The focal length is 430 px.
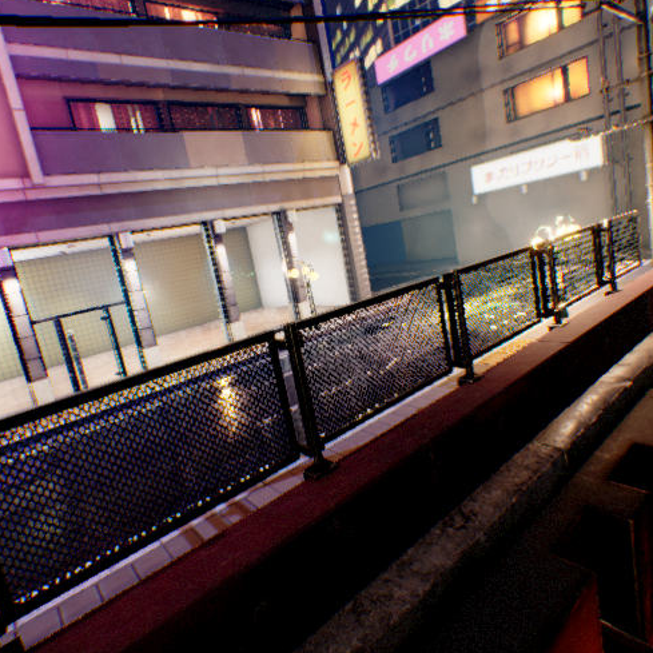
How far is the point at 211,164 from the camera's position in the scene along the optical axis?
13.2m

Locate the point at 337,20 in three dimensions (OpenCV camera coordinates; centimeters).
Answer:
(13, -392, 534)

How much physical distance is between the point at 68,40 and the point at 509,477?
45.2 feet

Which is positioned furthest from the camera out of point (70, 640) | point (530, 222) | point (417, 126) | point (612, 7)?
point (417, 126)

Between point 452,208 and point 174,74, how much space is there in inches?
673

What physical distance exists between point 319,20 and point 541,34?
20.2m

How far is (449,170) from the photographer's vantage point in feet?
79.3

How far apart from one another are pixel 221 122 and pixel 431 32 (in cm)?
1454

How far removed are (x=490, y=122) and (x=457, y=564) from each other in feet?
75.9

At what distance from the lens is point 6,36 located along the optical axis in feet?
32.1

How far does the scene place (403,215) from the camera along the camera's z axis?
90.0ft

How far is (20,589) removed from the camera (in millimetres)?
4768

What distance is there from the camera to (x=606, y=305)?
23.3ft

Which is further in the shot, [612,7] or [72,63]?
[72,63]

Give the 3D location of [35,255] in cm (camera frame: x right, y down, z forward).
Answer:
(-1069, -262, 1525)

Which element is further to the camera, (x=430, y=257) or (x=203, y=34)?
(x=430, y=257)

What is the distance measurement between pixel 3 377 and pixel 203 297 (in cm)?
875

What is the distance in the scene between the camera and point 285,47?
14.7 m

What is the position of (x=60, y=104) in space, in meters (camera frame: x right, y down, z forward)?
(-7.53, -6.28, 11.64)

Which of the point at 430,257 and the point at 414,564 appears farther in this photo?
the point at 430,257

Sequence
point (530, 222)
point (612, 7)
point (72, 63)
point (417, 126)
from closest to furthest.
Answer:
point (612, 7)
point (72, 63)
point (530, 222)
point (417, 126)

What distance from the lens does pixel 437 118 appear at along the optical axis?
2392 cm

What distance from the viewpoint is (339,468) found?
3.69 meters
